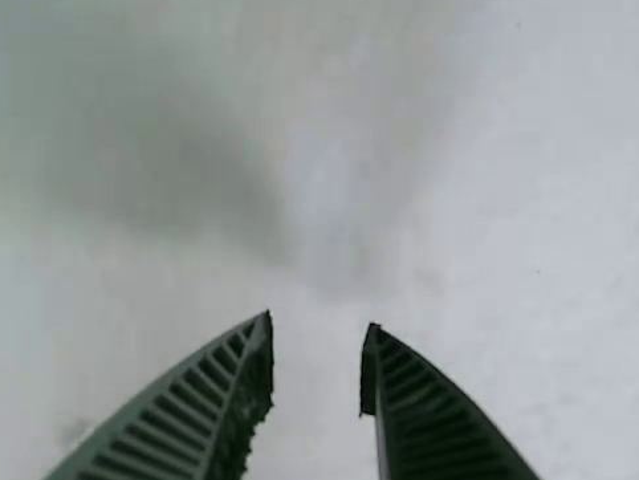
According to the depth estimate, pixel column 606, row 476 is 16.7 cm from the camera.
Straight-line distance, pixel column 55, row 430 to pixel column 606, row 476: 14.5 cm.
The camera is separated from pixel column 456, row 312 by 14.4 cm.
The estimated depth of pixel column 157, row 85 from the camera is 12.1 cm.
